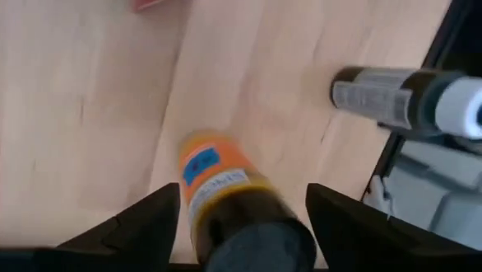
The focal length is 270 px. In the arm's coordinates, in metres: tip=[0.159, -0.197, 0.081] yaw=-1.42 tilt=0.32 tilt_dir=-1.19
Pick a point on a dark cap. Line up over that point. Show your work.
Dark cap: pixel (258, 257)
Where the gripper would land: (245, 197)
Gap right in the picture ~ -0.001 m
Gap up in the picture ~ -0.018 m
Picture right, in the arm's axes = (cos(yaw), sin(yaw)) = (cos(-1.42), sin(-1.42)) = (0.150, -0.989)
Picture up, in the arm's axes = (-sin(yaw), cos(yaw)) = (0.989, 0.150)
Move = gap right * picture right + gap up * picture up = -0.001 * (0.150, -0.989) + (-0.018) * (0.989, 0.150) = (-0.018, -0.002) m
New position = tip + move = (0.159, -0.197) + (-0.018, -0.002) = (0.141, -0.199) m
Length of the move = sqrt((-0.018)**2 + (-0.002)**2) = 0.018 m
Lined up to begin with (within 0.02 m)? 0.018 < 0.02, so yes
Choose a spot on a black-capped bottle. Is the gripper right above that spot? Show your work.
Black-capped bottle: pixel (400, 98)
Where the gripper would land: (245, 197)
Gap right in the picture ~ 0.101 m
Gap up in the picture ~ 0.035 m
Picture right, in the arm's axes = (cos(yaw), sin(yaw)) = (cos(-1.42), sin(-1.42)) = (0.150, -0.989)
Picture up, in the arm's axes = (-sin(yaw), cos(yaw)) = (0.989, 0.150)
Move = gap right * picture right + gap up * picture up = 0.101 * (0.150, -0.989) + 0.035 * (0.989, 0.150) = (0.050, -0.095) m
New position = tip + move = (0.159, -0.197) + (0.050, -0.095) = (0.209, -0.292) m
Length of the move = sqrt(0.050**2 + (-0.095)**2) = 0.107 m
Lined up (within 0.02 m)? 0.107 >= 0.02, so no
